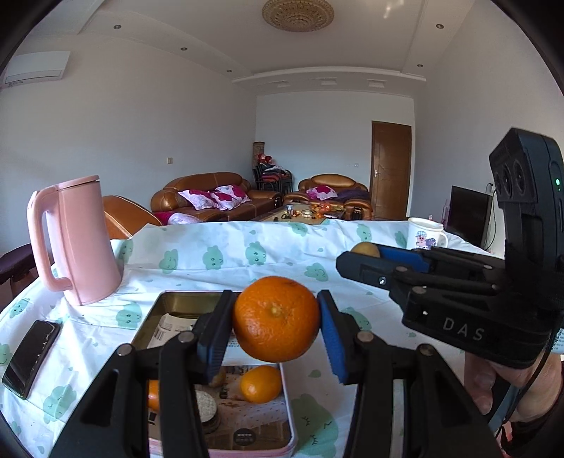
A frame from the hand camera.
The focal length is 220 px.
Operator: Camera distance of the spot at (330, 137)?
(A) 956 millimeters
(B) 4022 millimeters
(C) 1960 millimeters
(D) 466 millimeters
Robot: B
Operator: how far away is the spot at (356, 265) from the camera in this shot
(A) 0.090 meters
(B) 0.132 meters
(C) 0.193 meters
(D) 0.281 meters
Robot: B
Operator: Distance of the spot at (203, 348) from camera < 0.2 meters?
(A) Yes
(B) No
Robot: A
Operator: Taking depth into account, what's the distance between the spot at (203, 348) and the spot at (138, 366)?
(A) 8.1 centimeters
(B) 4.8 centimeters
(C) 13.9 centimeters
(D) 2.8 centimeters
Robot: D
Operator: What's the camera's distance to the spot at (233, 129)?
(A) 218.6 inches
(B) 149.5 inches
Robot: B
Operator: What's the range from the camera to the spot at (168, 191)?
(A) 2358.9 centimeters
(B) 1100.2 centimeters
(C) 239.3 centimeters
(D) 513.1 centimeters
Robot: C
